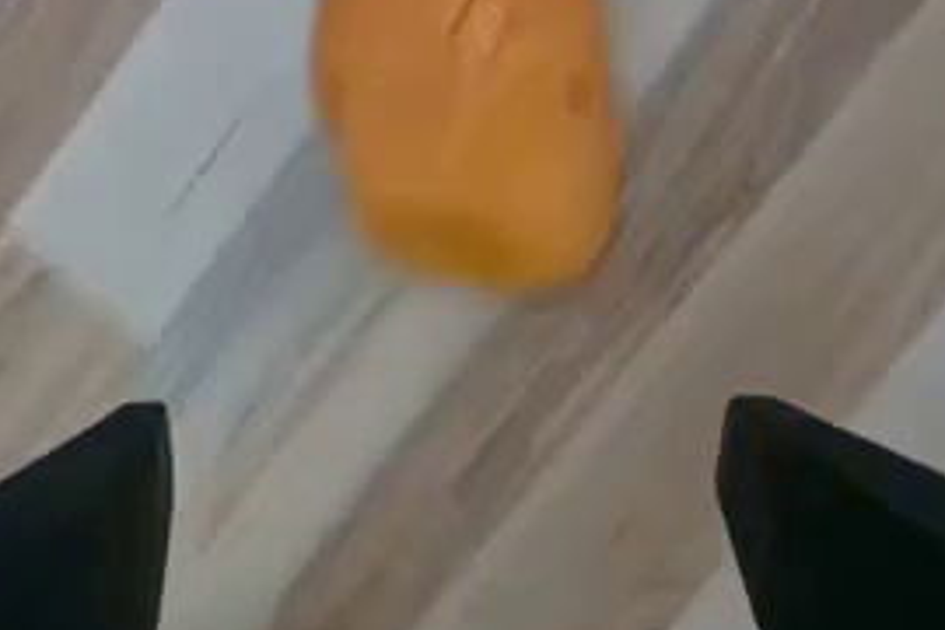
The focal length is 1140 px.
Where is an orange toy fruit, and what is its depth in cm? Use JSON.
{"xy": [463, 99], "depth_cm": 19.9}
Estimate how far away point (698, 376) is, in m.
0.25
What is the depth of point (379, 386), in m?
0.26
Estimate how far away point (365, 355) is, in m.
0.26
